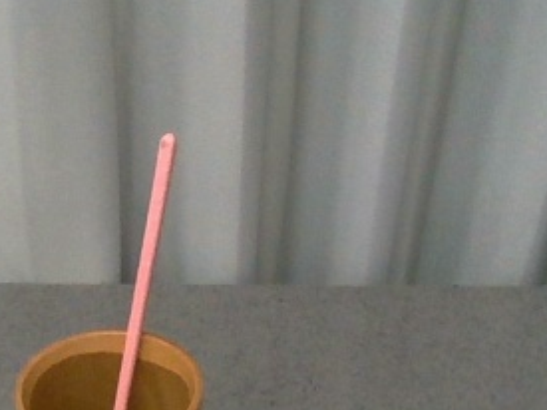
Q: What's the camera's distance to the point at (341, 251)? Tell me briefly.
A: Roughly 27.0 in from the viewpoint.
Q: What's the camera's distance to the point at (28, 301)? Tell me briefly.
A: Roughly 23.9 in from the viewpoint.
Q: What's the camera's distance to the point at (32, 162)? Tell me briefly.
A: Roughly 22.9 in from the viewpoint.
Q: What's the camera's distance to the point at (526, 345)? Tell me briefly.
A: Roughly 24.3 in from the viewpoint.
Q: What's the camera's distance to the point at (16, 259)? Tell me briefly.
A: Roughly 24.8 in from the viewpoint.
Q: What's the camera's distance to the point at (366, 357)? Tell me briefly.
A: Roughly 23.0 in from the viewpoint.
